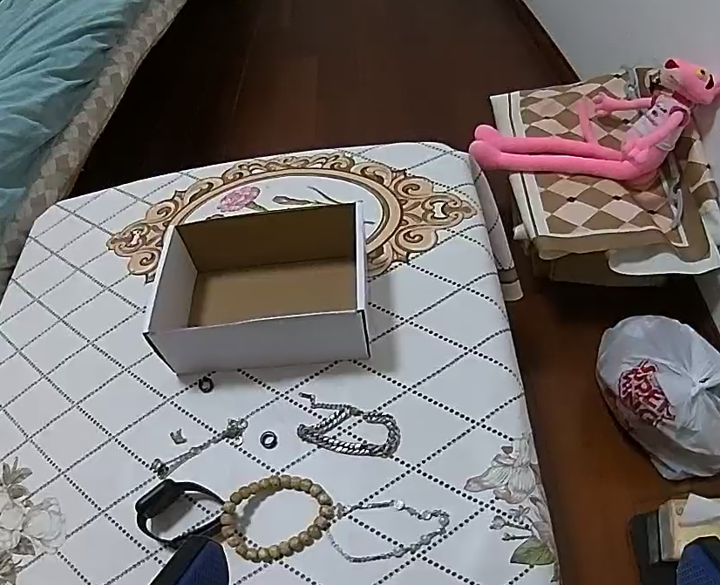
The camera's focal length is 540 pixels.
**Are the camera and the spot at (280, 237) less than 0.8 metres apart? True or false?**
true

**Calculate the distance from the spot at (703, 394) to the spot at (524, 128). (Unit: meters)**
about 0.603 metres

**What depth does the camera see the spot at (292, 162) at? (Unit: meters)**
about 0.629 metres

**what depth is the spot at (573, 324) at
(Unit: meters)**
about 0.964 metres

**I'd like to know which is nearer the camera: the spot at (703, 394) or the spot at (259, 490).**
the spot at (259, 490)

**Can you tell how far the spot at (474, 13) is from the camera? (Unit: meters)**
about 1.856 metres

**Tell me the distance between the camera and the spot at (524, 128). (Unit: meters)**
about 0.993 metres

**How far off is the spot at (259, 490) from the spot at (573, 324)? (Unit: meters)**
about 0.758 metres

